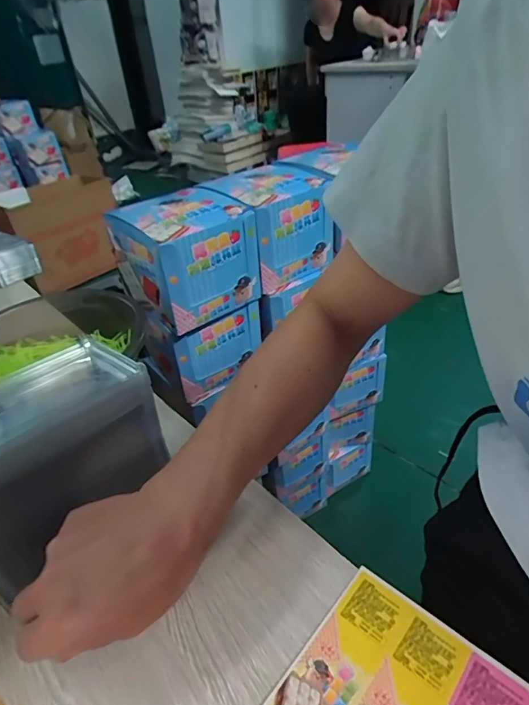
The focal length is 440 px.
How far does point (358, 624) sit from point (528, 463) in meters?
0.175

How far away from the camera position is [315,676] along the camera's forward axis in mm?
282

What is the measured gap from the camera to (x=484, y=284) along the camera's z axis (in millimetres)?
248

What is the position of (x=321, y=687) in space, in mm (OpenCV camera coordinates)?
(36, 208, 277)

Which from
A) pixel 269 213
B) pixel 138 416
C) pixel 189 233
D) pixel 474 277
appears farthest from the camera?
pixel 269 213

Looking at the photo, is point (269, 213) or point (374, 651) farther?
point (269, 213)

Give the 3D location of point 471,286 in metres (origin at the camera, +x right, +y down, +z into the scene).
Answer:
(0.121, -0.038, 0.260)

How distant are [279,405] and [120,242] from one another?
40.7cm

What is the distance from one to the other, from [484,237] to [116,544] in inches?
10.41

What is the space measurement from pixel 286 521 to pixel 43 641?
190 mm

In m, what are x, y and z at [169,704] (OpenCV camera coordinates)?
(-0.061, 0.223, 0.282)

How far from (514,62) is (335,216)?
0.131m

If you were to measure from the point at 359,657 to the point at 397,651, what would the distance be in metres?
0.025

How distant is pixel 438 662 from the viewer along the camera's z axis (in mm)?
283

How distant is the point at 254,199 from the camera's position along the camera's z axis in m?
0.626

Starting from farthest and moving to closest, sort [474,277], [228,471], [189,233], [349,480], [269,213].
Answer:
[349,480] > [269,213] > [189,233] > [228,471] > [474,277]

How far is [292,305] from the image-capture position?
2.278 feet

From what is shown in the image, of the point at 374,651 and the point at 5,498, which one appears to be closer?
the point at 5,498

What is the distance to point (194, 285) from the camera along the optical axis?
0.577 metres

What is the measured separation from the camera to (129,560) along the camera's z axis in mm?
248

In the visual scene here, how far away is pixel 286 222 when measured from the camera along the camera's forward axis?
0.647 m

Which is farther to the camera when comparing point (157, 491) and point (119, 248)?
point (119, 248)

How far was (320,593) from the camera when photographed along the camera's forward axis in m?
0.325
